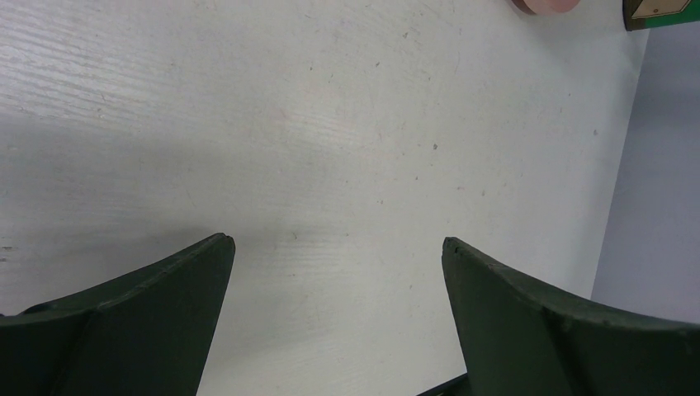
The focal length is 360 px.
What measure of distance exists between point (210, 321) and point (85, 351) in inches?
2.41

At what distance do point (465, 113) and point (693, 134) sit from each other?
0.584 meters

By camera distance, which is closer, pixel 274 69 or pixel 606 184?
pixel 274 69

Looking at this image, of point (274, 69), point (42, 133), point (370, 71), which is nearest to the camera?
point (42, 133)

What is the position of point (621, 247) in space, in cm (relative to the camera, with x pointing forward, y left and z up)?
(66.8, -51.8, -8.6)

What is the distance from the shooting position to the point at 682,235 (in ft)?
2.003

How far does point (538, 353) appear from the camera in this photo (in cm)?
7.3

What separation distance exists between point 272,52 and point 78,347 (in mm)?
156

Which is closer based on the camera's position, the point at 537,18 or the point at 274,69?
the point at 274,69

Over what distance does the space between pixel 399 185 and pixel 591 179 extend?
0.454 m

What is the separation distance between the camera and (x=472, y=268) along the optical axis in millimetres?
112

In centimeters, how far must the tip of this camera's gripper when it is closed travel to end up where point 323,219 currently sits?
7.4

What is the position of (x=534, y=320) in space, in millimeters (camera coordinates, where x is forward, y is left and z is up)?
(74, -39, -25)

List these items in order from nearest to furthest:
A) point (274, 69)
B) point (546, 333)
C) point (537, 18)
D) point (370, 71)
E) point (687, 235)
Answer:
point (546, 333), point (274, 69), point (370, 71), point (537, 18), point (687, 235)

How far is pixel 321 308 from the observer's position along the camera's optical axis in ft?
0.765

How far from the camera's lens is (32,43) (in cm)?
12.4

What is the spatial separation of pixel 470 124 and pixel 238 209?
0.218 metres

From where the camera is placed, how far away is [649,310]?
63.2 centimetres

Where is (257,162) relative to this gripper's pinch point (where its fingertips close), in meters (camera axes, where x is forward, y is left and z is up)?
(0.038, 0.042, 0.038)

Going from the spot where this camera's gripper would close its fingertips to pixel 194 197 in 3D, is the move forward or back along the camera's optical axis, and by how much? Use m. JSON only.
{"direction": "forward", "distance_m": 0.019}

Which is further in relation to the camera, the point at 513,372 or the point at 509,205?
the point at 509,205

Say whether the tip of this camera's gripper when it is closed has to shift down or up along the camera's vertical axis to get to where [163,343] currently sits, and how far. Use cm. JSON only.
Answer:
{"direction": "down", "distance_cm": 2.1}

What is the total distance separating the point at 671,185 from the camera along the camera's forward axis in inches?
24.61

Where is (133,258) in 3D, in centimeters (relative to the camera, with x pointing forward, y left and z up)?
(15.6, 9.5, -2.5)

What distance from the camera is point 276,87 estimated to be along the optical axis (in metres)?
0.187

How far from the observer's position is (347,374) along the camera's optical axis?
0.260 m

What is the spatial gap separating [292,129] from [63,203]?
108 mm
